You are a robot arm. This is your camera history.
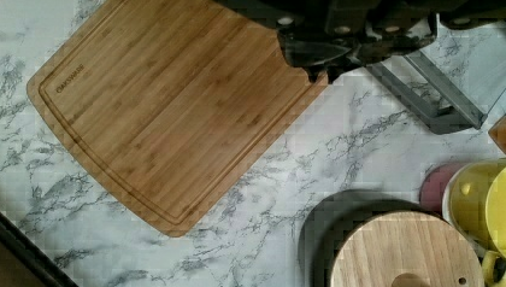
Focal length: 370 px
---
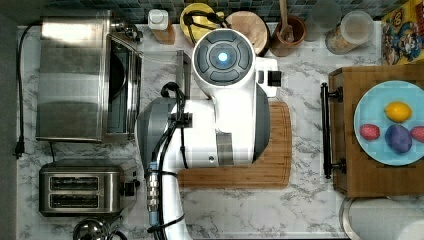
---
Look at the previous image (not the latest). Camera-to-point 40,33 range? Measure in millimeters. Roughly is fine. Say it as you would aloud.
five hundred sixteen millimetres
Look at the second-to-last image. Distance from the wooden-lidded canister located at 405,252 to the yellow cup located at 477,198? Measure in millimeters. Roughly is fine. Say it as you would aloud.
eighty-six millimetres
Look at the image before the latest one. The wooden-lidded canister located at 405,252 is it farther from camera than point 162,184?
no
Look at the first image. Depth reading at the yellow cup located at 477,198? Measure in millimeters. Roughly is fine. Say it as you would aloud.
three hundred fifty millimetres
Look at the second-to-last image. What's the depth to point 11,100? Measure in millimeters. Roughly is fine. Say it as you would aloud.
five hundred seventeen millimetres
